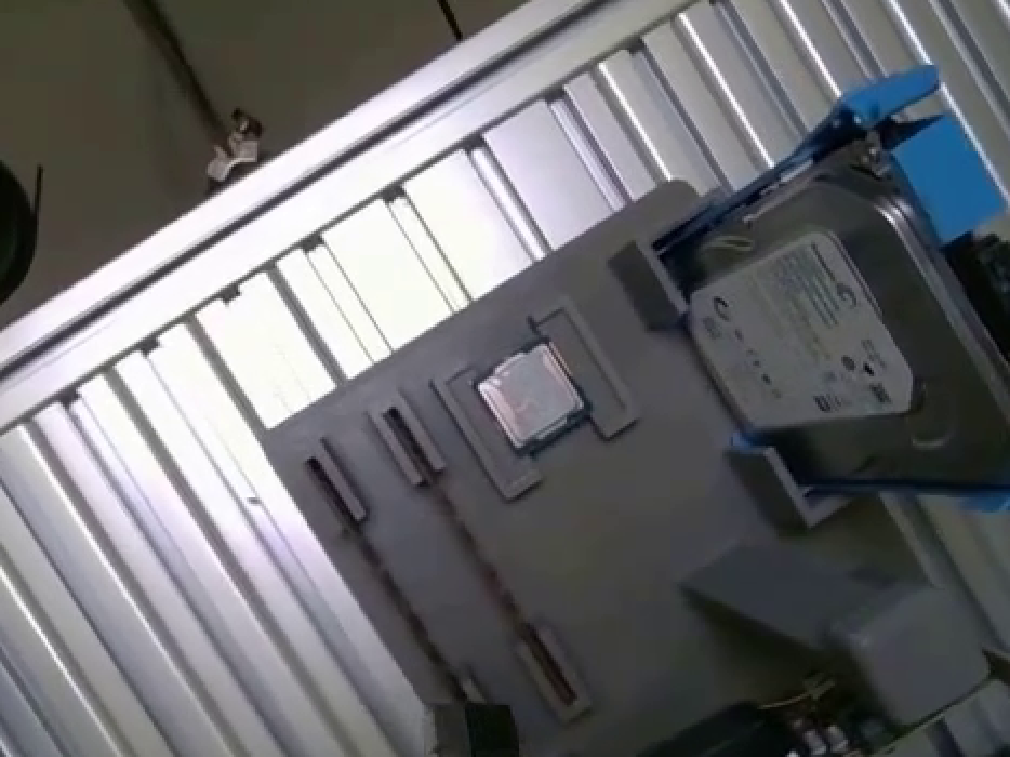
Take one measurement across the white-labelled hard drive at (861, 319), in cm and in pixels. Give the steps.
Physical span ≈ 9.9 cm
Edge pixels: (792, 181), (943, 482)
Span in pixels = √((943 − 792)² + (482 − 181)²) = 337 px
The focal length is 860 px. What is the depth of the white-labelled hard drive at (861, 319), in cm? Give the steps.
Distance = focal length × physical span ÷ span in pixels = 860 × 9.9 ÷ 337 = 25.3 cm
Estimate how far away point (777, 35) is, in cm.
35.5
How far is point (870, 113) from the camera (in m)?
0.197
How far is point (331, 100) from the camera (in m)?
1.132
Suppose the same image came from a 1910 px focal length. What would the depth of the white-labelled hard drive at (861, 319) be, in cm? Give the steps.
Distance = focal length × physical span ÷ span in pixels = 1910 × 9.9 ÷ 337 = 56.1 cm
